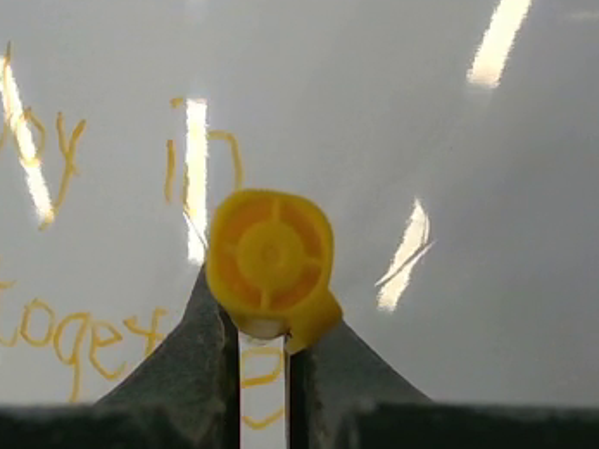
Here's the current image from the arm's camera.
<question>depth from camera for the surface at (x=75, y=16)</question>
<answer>25.4 centimeters</answer>
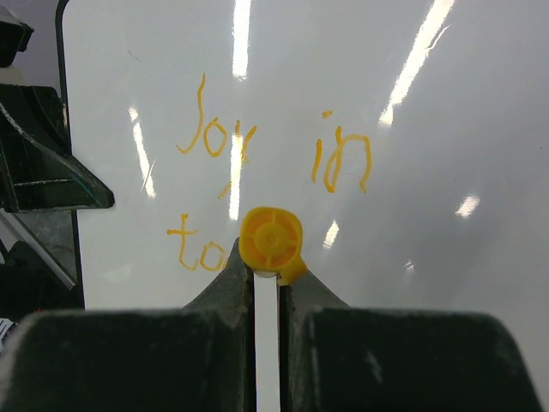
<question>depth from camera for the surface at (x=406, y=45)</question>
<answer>16.1 centimeters</answer>
